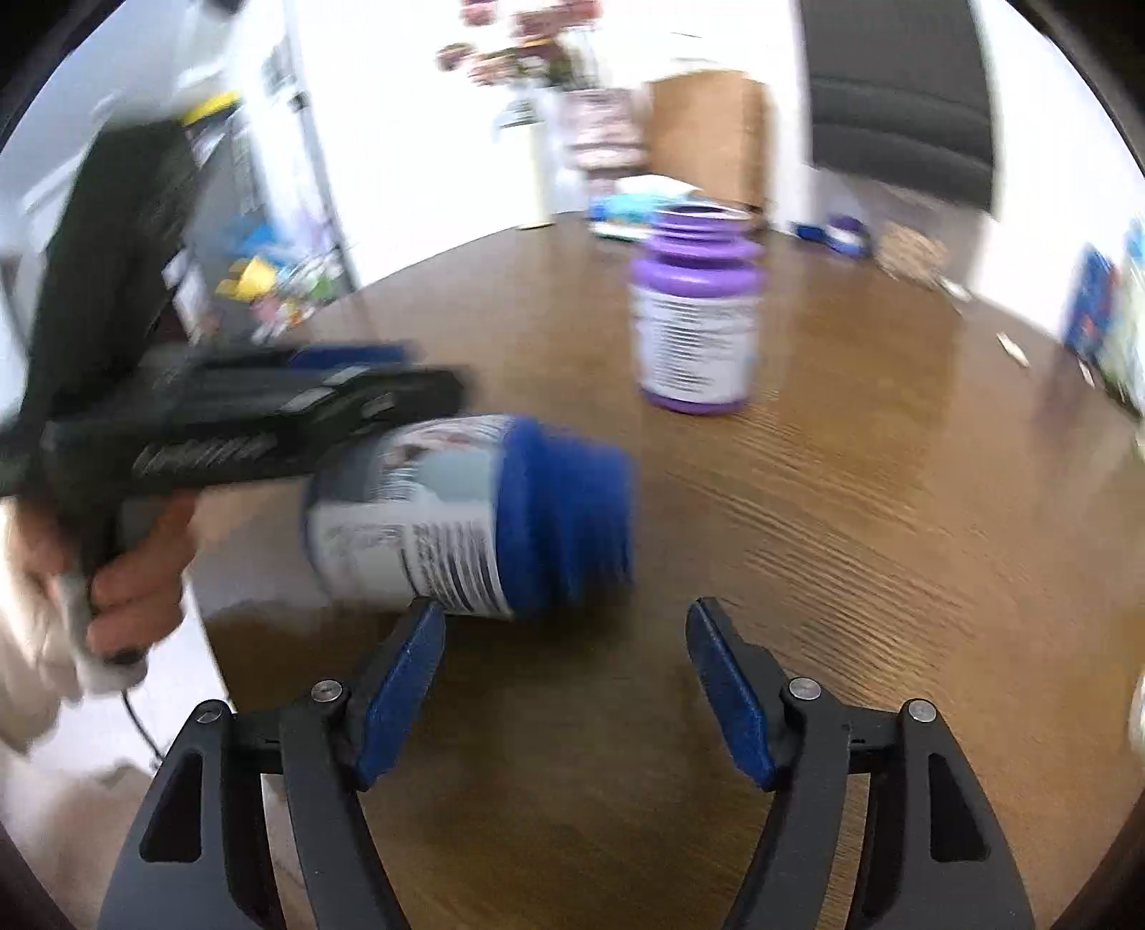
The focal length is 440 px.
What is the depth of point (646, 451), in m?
0.201
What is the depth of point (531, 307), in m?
0.357
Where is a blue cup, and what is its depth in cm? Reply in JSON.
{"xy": [472, 516], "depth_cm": 11.2}
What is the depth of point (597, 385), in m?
0.248
